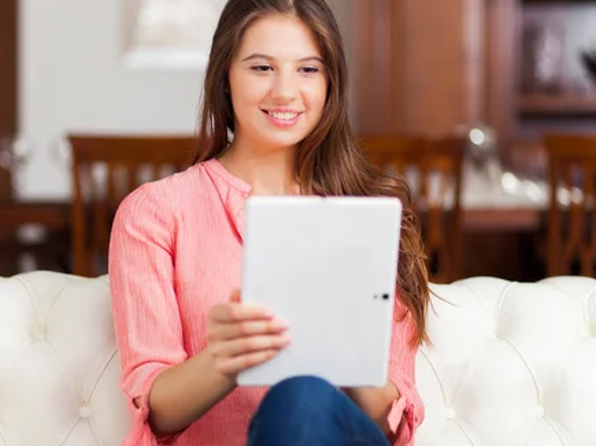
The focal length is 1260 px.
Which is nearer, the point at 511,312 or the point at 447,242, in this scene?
the point at 511,312

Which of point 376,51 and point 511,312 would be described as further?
point 376,51

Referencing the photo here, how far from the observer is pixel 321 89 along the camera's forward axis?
1.67 meters

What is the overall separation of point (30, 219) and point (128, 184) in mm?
327

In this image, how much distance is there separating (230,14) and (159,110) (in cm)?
328

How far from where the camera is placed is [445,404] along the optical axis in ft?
6.11

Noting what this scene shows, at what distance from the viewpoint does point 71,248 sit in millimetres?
3292

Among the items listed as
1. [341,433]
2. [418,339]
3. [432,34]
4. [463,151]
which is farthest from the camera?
[432,34]

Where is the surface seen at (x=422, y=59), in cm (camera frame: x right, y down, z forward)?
(47, -61, 472)

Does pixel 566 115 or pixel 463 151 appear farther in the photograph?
pixel 566 115

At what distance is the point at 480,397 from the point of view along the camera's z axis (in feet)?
6.08

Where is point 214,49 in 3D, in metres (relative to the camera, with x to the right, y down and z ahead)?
(-0.11, -0.24, 1.70)

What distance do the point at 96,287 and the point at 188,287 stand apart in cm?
30

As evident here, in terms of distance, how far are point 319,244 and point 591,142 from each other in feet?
6.17

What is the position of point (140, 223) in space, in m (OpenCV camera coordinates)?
(-0.20, 0.00, 1.62)

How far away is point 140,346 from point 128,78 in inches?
137

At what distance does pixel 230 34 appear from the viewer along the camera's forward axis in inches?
65.9

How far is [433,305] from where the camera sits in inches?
73.9

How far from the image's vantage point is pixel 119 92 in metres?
4.92

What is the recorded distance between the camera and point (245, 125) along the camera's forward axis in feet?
5.52

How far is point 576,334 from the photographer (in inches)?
74.7

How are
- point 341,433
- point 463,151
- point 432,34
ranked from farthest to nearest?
1. point 432,34
2. point 463,151
3. point 341,433

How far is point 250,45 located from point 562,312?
0.64 meters
